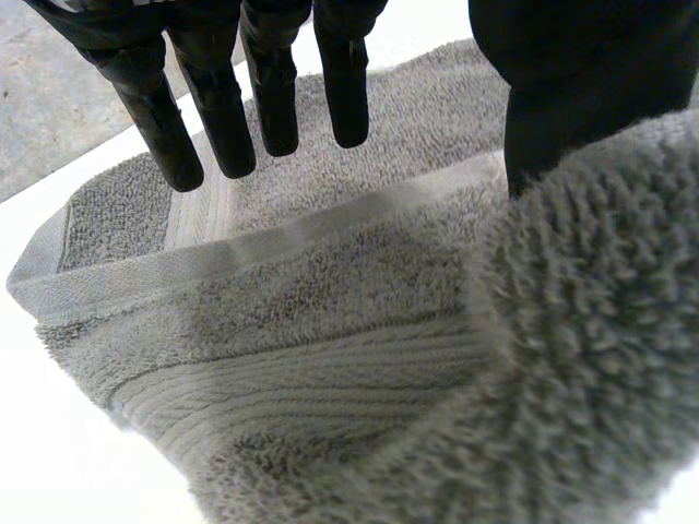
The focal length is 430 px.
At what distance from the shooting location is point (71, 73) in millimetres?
546

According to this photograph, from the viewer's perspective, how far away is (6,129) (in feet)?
1.729

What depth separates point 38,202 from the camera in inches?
20.09

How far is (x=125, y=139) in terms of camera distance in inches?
22.66

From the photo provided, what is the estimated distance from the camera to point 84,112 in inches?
22.35

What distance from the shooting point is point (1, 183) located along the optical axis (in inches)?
21.33

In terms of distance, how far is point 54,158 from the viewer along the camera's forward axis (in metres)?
0.564

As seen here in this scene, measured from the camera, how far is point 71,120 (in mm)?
562

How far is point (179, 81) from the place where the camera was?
61.8 centimetres
